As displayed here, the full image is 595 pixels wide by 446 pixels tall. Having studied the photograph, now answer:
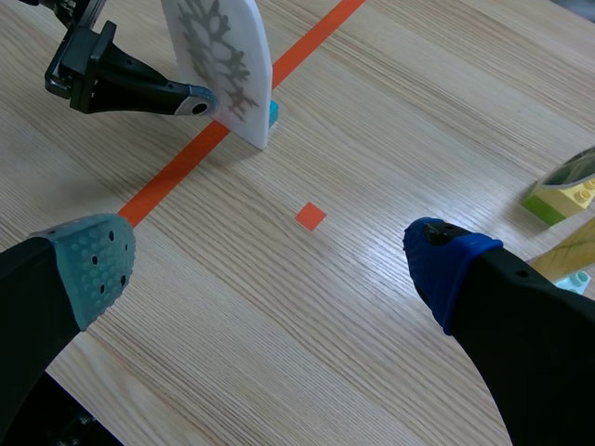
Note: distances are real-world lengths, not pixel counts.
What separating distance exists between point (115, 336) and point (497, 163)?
0.370 meters

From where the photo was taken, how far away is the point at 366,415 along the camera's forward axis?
0.263 metres

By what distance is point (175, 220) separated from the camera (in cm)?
30.3

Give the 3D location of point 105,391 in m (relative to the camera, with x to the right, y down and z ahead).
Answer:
(-0.139, 0.120, 0.252)

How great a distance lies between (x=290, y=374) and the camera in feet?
0.881

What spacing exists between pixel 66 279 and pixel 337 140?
0.956 ft

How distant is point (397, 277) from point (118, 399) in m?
0.228

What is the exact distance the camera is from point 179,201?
0.310 metres

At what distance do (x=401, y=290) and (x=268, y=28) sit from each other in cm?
30.6

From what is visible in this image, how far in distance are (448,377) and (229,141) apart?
0.271 metres

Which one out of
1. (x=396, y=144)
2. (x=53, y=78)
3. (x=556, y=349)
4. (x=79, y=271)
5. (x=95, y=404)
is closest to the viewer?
(x=556, y=349)

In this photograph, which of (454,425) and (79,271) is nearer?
(79,271)

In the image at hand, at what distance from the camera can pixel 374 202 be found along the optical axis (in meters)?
0.327

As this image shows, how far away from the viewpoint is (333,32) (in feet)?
1.305

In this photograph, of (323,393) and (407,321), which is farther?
(407,321)

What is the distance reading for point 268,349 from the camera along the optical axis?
27.3 cm

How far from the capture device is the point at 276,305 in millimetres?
286

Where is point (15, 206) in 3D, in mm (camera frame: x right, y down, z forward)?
(-236, -12, 294)

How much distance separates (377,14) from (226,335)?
15.07 inches

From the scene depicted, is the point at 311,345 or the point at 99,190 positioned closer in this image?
the point at 311,345

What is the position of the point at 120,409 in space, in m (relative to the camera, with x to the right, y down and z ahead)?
(-0.127, 0.131, 0.249)

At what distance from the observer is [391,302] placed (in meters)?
0.296

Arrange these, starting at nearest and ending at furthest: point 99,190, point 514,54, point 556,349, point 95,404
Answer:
point 556,349 < point 95,404 < point 99,190 < point 514,54
